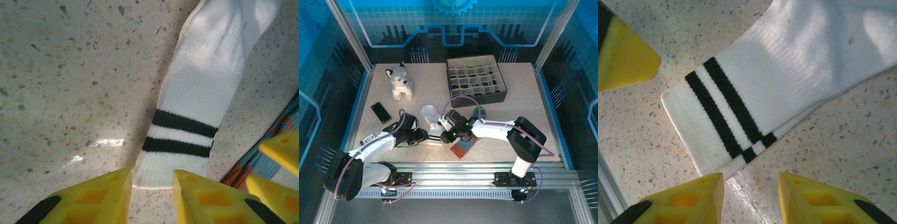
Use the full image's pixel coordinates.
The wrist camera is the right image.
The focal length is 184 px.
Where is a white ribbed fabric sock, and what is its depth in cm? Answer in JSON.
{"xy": [784, 70], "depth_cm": 12.6}
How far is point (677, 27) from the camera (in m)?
0.159
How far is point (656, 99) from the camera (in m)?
0.161
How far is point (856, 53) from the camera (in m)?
0.118
